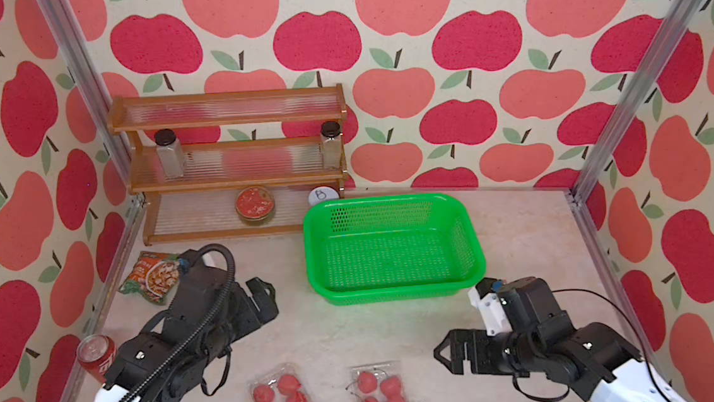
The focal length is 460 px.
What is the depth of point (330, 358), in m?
0.94
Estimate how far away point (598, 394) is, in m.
0.52
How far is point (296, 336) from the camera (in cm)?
96.3
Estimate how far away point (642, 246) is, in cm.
98.8
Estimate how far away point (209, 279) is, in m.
0.55
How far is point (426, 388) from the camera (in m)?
0.90
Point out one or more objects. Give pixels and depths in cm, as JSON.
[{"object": "green plastic basket", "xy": [360, 250], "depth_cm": 111.0}, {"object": "wooden shelf rack", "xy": [212, 165], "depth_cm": 116.8}, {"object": "spice jar on shelf", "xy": [331, 147], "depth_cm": 101.8}, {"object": "red gold round tin", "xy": [255, 204], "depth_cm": 114.8}, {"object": "left spice jar", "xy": [169, 152], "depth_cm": 98.9}]
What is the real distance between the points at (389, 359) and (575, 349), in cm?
45.6
